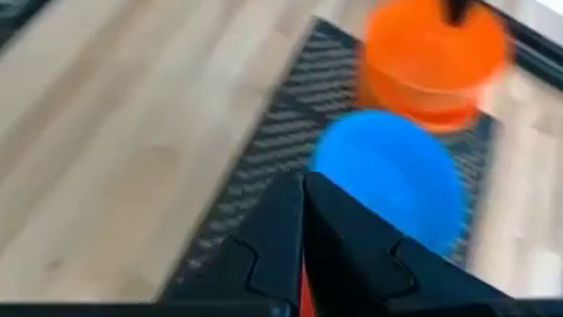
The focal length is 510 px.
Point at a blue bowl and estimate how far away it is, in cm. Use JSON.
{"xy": [382, 160], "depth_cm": 42.1}
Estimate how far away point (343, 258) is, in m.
0.077
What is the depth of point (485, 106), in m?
0.727
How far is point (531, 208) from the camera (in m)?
0.657
